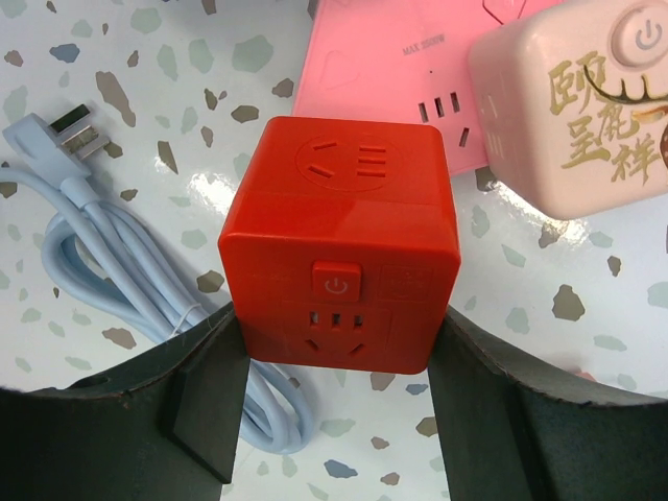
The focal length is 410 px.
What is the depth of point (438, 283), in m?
0.102
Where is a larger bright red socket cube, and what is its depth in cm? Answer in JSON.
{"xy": [339, 245], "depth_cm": 9.7}
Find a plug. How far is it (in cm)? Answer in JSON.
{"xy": [54, 148], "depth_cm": 18.6}
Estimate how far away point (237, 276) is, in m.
0.107
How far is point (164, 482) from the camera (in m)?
0.076
